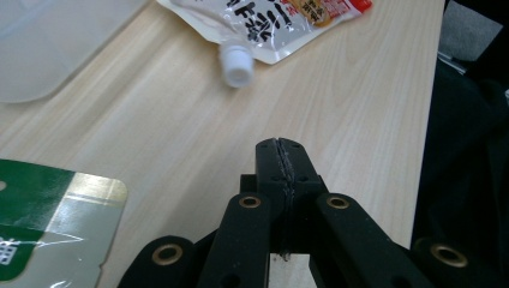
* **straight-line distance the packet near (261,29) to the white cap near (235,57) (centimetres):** 4.4
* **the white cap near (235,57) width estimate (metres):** 0.019
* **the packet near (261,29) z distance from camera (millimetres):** 192
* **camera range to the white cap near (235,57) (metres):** 0.164
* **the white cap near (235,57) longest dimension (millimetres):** 30
